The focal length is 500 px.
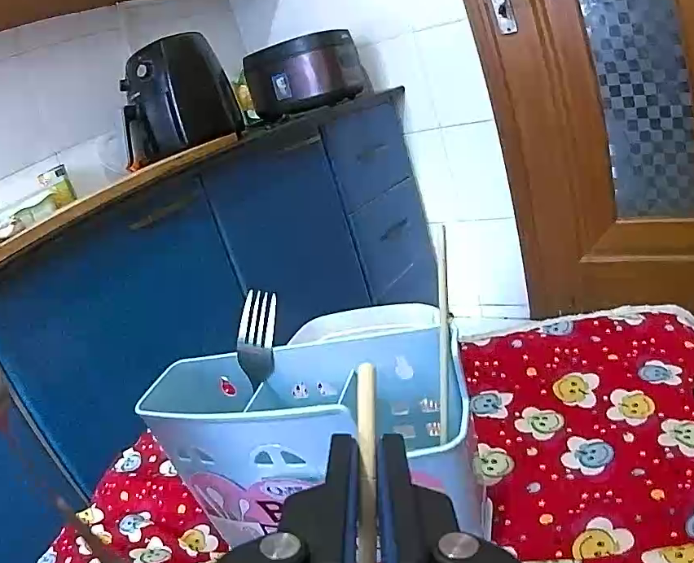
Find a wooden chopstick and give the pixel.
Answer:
[366,491]

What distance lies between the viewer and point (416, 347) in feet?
0.896

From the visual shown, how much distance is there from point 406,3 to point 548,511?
136.6 centimetres

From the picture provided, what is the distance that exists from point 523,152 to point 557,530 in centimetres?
119.6

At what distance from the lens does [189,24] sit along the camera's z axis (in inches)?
55.25

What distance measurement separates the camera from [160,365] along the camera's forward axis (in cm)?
78.4

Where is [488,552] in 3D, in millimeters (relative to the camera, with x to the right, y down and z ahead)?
(24, 47, 75)

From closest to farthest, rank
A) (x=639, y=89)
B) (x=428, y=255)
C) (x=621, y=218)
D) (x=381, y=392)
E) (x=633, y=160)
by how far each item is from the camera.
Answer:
(x=381, y=392), (x=639, y=89), (x=633, y=160), (x=621, y=218), (x=428, y=255)

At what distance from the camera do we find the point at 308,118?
42.03 inches

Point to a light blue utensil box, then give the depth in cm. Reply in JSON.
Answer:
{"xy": [313, 426], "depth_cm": 23.3}

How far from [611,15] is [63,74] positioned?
1.392 m

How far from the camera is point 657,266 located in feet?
3.959

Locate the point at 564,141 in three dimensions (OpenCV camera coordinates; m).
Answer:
(0.573, -0.381, 1.206)

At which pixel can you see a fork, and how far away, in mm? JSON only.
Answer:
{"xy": [256, 337], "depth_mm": 307}

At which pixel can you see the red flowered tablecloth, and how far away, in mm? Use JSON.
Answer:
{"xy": [622, 459], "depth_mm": 292}

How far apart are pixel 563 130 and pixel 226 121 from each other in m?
0.853

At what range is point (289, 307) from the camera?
1.052 m

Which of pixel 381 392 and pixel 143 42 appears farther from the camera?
pixel 143 42

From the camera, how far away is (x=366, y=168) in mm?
1299

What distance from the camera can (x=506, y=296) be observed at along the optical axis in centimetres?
155.8

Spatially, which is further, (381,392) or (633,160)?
(633,160)
